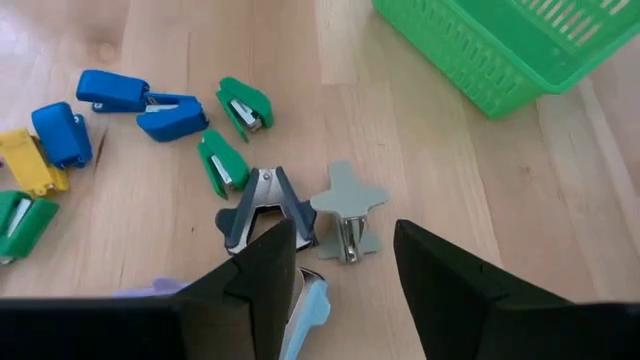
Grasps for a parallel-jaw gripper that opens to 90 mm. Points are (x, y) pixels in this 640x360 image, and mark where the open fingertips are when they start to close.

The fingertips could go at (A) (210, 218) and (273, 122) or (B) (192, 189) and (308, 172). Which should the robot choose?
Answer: B

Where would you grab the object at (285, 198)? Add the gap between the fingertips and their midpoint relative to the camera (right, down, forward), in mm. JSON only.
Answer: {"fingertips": [[220, 262], [290, 159]], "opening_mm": 71, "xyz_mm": [-36, 16, 187]}

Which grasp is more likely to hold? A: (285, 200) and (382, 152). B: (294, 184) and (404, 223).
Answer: B

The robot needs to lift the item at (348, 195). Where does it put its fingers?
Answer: [[297, 191], [398, 214]]

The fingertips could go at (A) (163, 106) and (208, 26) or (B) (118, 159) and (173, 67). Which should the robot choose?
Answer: B

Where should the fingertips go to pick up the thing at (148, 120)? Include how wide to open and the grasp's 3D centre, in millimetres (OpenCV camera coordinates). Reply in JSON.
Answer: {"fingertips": [[126, 145], [168, 78]], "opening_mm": 53, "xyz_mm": [-110, -45, 208]}

